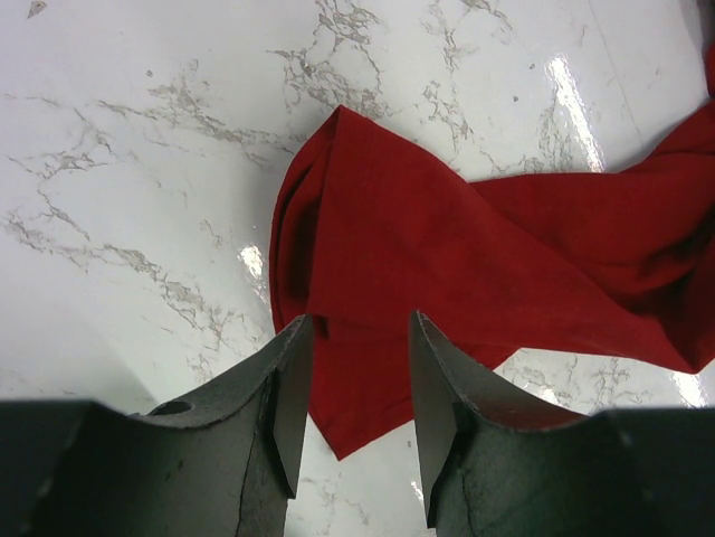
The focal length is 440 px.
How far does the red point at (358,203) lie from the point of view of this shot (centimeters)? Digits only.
24.8
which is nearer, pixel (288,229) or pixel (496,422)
pixel (496,422)
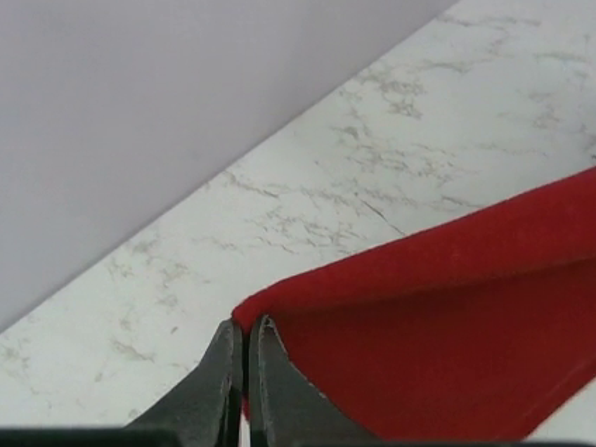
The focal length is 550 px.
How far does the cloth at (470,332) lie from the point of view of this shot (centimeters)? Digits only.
17.3
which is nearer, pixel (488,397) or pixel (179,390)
pixel (179,390)
